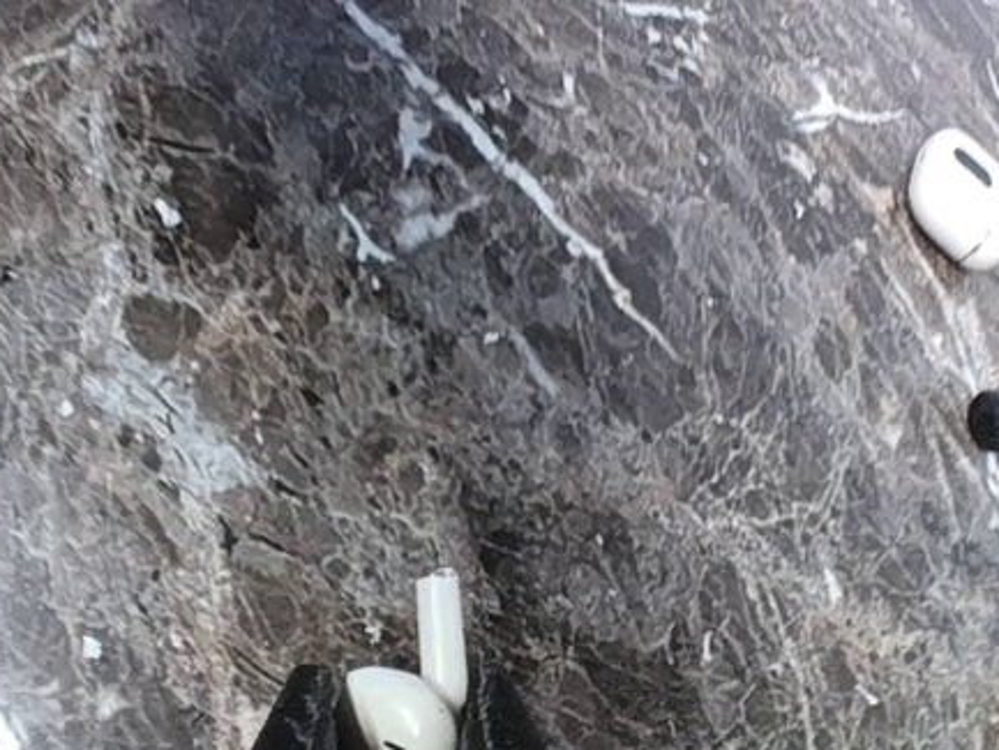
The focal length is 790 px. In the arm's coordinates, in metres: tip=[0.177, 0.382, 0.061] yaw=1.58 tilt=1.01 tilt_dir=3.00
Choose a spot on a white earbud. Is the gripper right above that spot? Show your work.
White earbud: pixel (397, 723)
Going straight down, the gripper lands at: (339, 707)
Gap right in the image: about -0.004 m
Gap up in the image: about -0.003 m
Image right, in the arm's axes = (cos(yaw), sin(yaw)) = (cos(1.58), sin(1.58)) = (-0.009, 1.000)
Image up, in the arm's axes = (-sin(yaw), cos(yaw)) = (-1.000, -0.009)
Move = gap right * image right + gap up * image up = -0.004 * (-0.009, 1.000) + (-0.003) * (-1.000, -0.009) = (0.003, -0.004) m
New position = tip + move = (0.177, 0.382) + (0.003, -0.004) = (0.180, 0.378) m
Length of the move = sqrt(0.003^2 + (-0.004)^2) = 0.005 m
Lined up (within 0.02 m)? 0.005 < 0.02, so yes
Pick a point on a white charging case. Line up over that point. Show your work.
White charging case: pixel (960, 192)
Going straight down, the gripper lands at: (339, 707)
Gap right in the image: about 0.198 m
Gap up in the image: about 0.137 m
Image right, in the arm's axes = (cos(yaw), sin(yaw)) = (cos(1.58), sin(1.58)) = (-0.009, 1.000)
Image up, in the arm's axes = (-sin(yaw), cos(yaw)) = (-1.000, -0.009)
Move = gap right * image right + gap up * image up = 0.198 * (-0.009, 1.000) + 0.137 * (-1.000, -0.009) = (-0.139, 0.197) m
New position = tip + move = (0.177, 0.382) + (-0.139, 0.197) = (0.038, 0.579) m
Length of the move = sqrt((-0.139)^2 + 0.197^2) = 0.241 m
Lined up already (within 0.02 m)? 0.241 >= 0.02, so no
